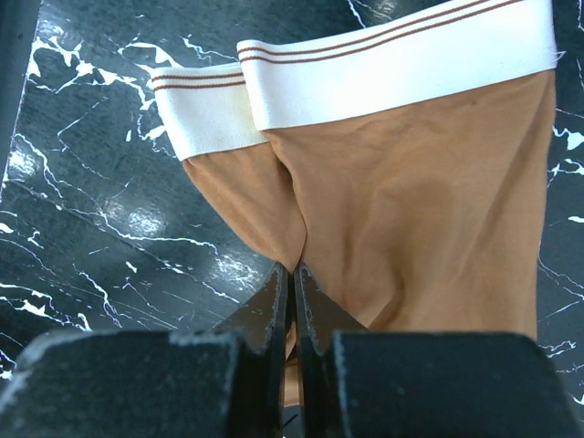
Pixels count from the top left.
deeper of the spot at (509,145) and the spot at (157,140):
the spot at (157,140)
range offset the spot at (178,22) behind the spot at (493,60):
3.1 cm
closest to lens, the spot at (49,411) or the spot at (311,26):
the spot at (49,411)
